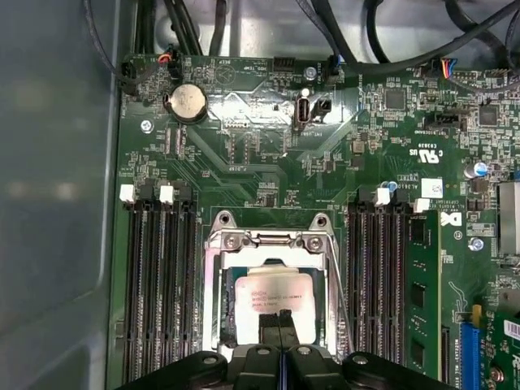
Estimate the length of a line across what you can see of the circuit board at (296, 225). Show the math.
Physical size ≈ 22.4 cm
Endpoints: (114, 221), (497, 231)
Size in the image = √((497 - 114)² + (231 - 221)²) = 383 px
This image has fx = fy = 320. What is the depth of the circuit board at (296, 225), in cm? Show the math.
Distance from the camera = focal length · physical size / size in the image = 320 · 22.4 / 383 = 18.7 cm
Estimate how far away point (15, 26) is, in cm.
10.6
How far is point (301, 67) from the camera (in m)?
0.192
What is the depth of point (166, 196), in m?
0.167
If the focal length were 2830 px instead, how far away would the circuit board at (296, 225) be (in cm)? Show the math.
Distance from the camera = focal length · physical size / size in the image = 2830 · 22.4 / 383 = 165.5 cm
